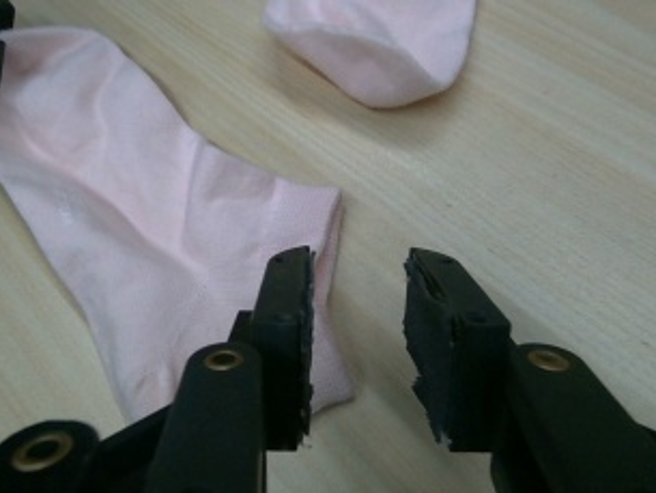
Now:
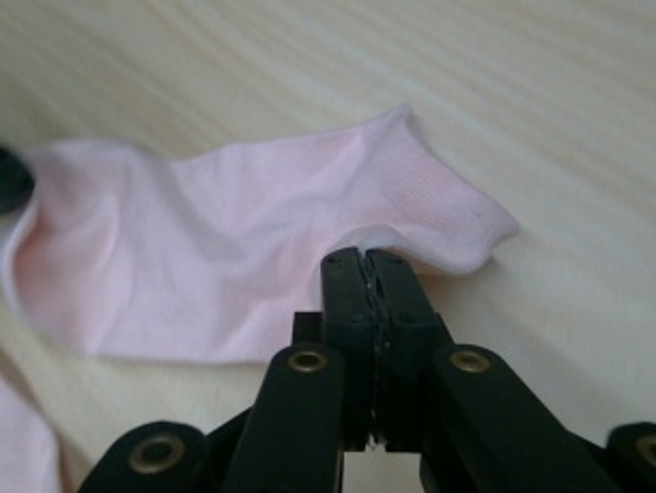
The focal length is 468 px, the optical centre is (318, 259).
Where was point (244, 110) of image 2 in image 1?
out of view
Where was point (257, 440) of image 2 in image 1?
on the gripper
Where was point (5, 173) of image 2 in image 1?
moved
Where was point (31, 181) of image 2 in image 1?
moved
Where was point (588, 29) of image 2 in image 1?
out of view
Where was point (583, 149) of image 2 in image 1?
out of view
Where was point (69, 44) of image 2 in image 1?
out of view
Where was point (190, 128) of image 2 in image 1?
out of view
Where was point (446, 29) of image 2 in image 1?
out of view
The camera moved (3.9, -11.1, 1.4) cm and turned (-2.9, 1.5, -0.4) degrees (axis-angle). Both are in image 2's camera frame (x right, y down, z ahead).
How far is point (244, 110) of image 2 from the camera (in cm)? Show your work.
In image 1: out of view, so can't triangulate
Estimated depth ≈ 17.5 cm
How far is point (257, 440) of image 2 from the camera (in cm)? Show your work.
In image 1: it moves with the camera, so can't triangulate
Estimated depth ≈ 5.7 cm
